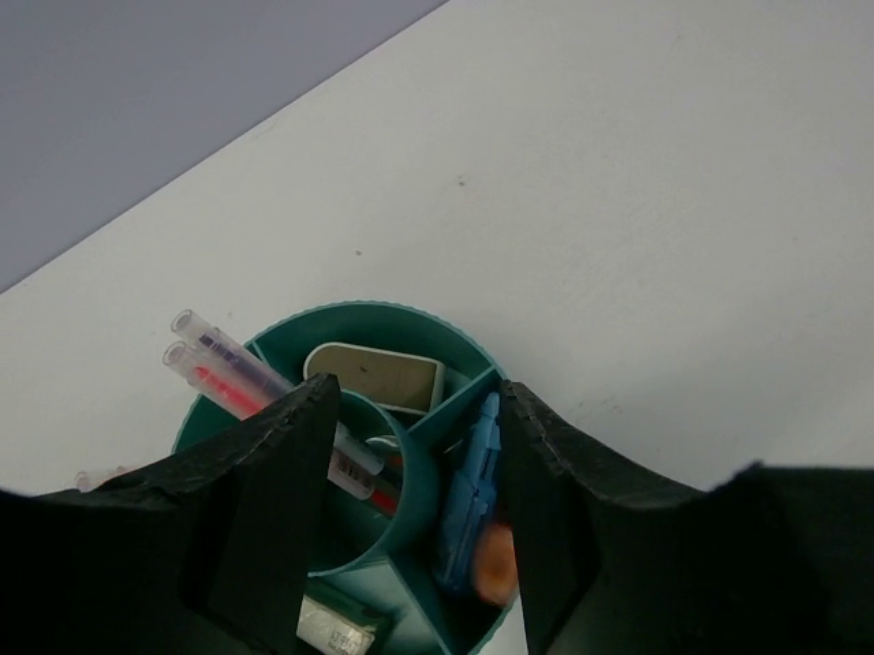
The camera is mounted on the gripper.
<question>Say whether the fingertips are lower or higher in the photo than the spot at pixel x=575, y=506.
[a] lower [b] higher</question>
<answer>b</answer>
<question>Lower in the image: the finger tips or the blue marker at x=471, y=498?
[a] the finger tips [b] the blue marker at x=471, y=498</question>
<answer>b</answer>
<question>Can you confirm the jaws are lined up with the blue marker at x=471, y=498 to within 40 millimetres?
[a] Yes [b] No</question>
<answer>b</answer>
